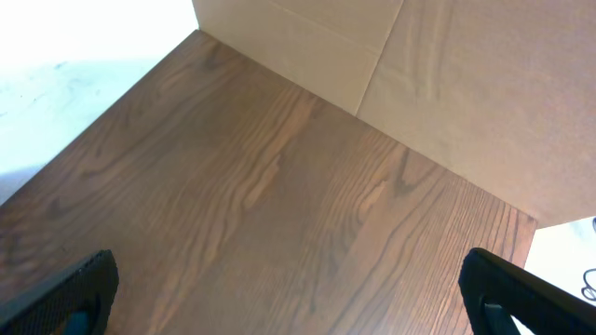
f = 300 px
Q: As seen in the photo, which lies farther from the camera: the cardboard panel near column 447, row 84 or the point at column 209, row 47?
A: The point at column 209, row 47.
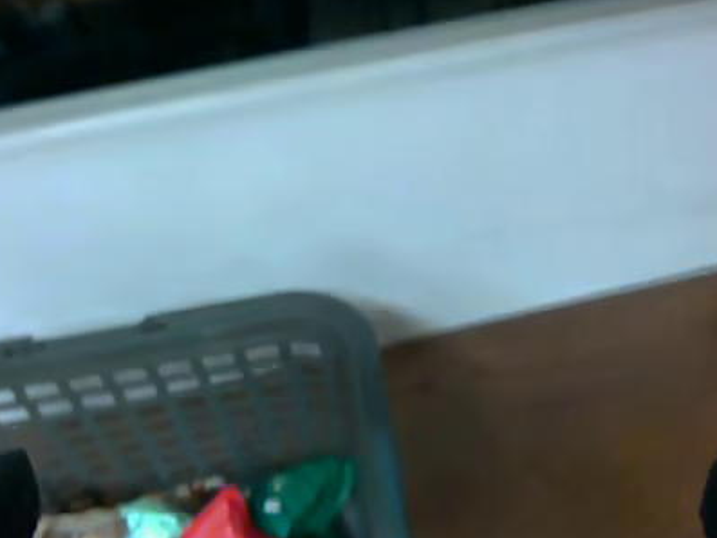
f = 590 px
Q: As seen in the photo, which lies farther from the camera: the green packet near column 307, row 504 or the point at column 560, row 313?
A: The point at column 560, row 313.
